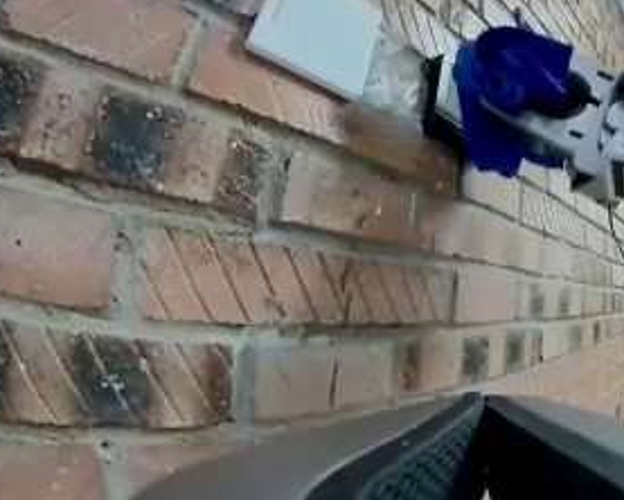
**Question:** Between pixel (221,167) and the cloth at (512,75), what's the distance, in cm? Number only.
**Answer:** 20.4

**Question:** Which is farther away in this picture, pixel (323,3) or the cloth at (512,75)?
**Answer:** pixel (323,3)

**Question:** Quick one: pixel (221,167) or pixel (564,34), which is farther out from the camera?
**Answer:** pixel (564,34)

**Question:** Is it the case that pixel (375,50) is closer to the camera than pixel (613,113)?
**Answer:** No

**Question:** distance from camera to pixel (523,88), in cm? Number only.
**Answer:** 19.5

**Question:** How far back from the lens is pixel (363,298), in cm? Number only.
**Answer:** 25.6

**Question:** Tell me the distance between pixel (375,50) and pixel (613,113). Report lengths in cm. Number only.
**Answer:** 19.8

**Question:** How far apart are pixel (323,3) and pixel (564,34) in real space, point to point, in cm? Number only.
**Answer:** 55.6

